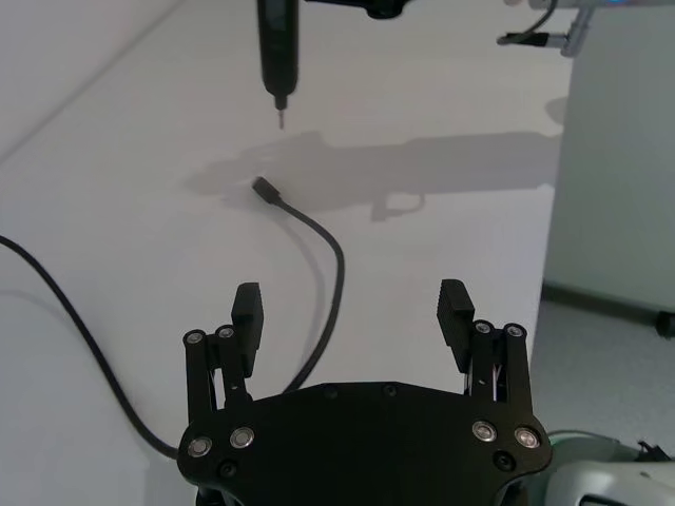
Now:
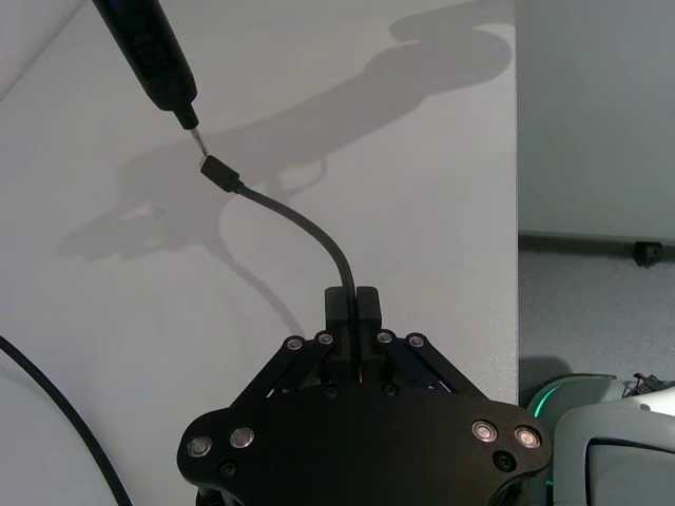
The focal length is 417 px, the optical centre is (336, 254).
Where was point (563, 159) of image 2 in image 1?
[599, 217]
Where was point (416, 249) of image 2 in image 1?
[451, 272]
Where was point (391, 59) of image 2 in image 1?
[452, 99]
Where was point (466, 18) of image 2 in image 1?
[527, 72]
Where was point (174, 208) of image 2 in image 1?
[240, 200]
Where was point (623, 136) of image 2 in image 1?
[663, 204]
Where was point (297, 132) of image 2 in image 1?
[358, 151]
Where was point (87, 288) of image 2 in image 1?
[155, 256]
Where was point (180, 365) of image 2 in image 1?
hidden
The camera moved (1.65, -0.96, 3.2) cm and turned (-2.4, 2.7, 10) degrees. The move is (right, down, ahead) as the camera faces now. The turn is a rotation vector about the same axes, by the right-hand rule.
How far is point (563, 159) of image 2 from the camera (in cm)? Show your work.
Match in image 1: (599, 217)
Lens distortion: small
Without the rotation = (599, 217) rotated by (2.4, -2.7, -10) degrees = (562, 158)
Shift in x = 562 - 563 = -1 px, too small to triangulate
Depth by eye ≈ 92.6 cm
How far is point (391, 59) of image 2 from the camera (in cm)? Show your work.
Match in image 1: (452, 99)
Lens distortion: small
Without the rotation = (452, 99) rotated by (2.4, -2.7, -10) degrees = (403, 64)
Shift in x = 403 - 391 = 12 px
Pixels from centre = 403 - 336 = 67 px
Depth = (focal length · move right - pixels from centre · move ahead) / shift = (417 · 1.65 - 67 · 3.2) / 12 = (688.05 - 214.4) / 12 = 473.65 / 12 = 39.5 cm
